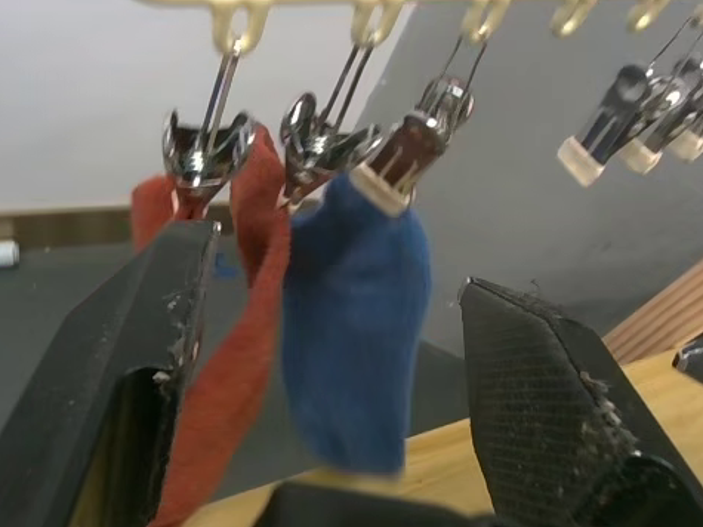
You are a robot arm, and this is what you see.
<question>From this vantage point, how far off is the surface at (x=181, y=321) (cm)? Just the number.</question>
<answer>6.7</answer>
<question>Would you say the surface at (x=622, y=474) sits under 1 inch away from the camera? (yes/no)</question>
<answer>No.</answer>
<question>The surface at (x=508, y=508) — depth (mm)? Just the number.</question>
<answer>81</answer>
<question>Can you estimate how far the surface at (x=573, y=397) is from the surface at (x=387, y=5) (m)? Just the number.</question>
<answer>0.137</answer>
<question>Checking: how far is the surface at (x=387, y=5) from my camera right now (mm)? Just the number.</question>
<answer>172</answer>
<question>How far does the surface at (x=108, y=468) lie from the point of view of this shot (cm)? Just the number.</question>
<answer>5.8</answer>
